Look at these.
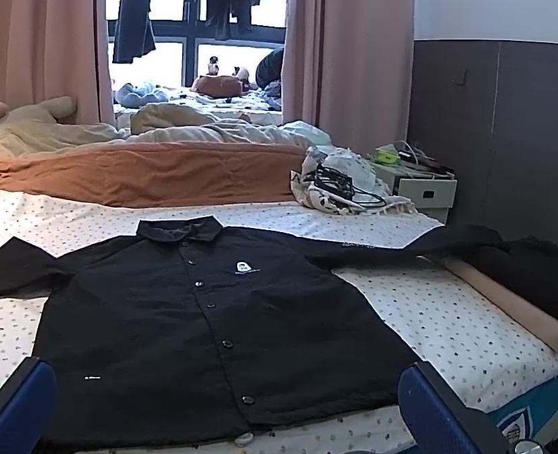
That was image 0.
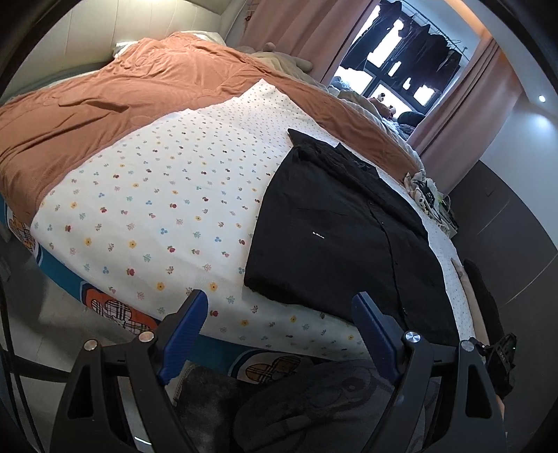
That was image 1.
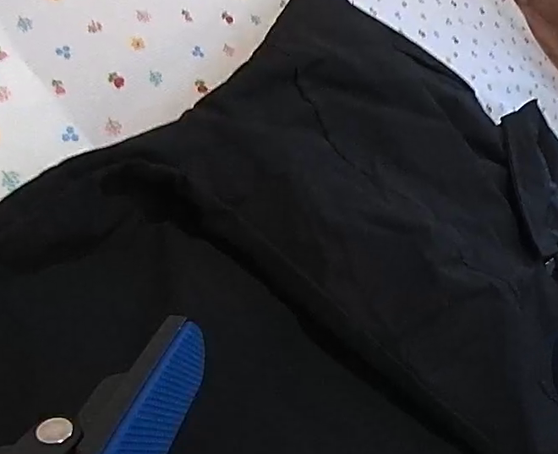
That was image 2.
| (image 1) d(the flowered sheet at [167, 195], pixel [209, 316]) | 0.4ft |
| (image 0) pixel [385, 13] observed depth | 6.7ft |
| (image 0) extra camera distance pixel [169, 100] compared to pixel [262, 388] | 6.1ft |
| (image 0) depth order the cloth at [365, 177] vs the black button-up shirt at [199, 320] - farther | The cloth |
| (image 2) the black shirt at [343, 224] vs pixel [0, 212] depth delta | 0.2ft |
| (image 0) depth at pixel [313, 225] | 3.4ft |
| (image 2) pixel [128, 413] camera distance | 0.3ft |
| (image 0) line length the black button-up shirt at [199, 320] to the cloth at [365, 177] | 3.1ft |
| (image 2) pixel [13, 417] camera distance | 0.4ft |
